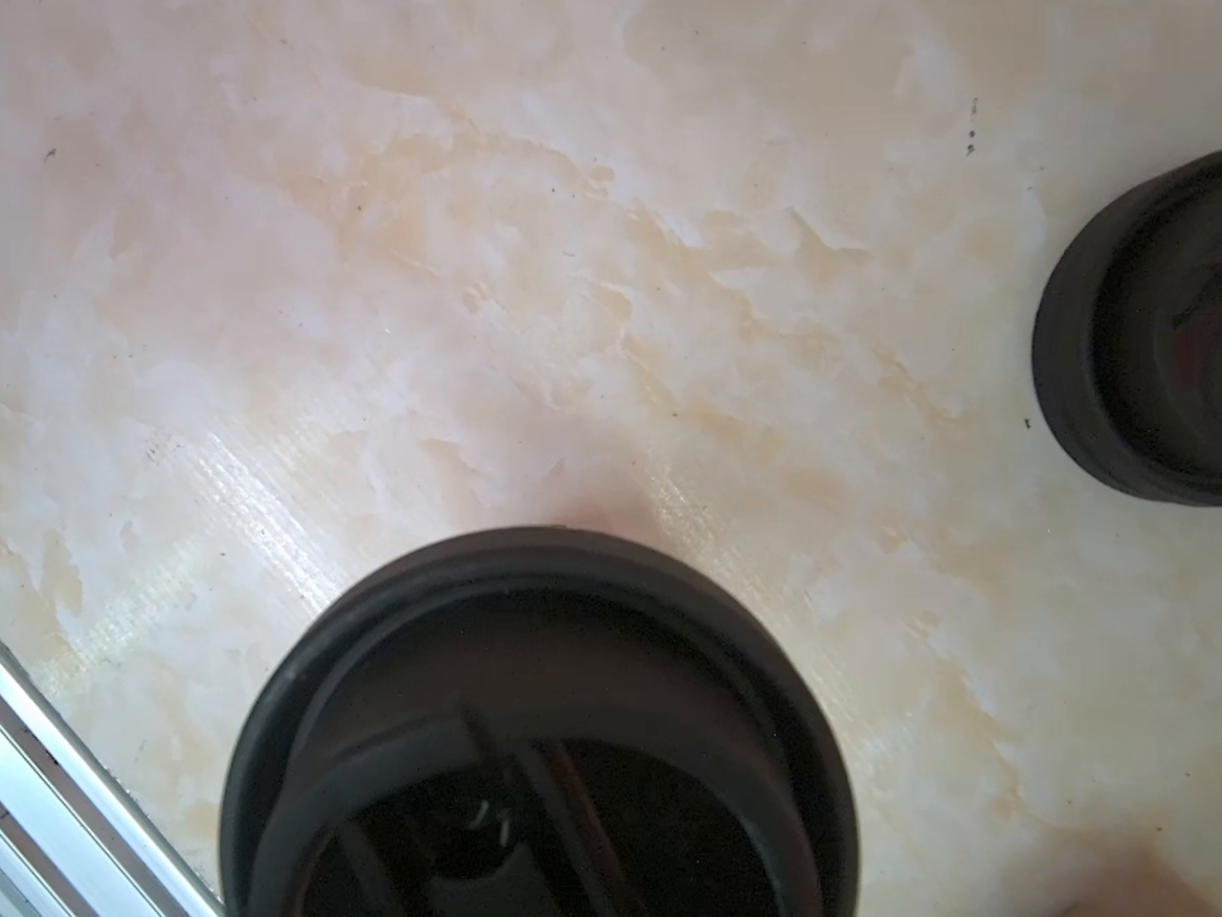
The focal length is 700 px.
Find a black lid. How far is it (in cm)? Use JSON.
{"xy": [485, 613], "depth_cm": 8.7}
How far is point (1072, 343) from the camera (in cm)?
19.4
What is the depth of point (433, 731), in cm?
7.1
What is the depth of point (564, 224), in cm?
22.0
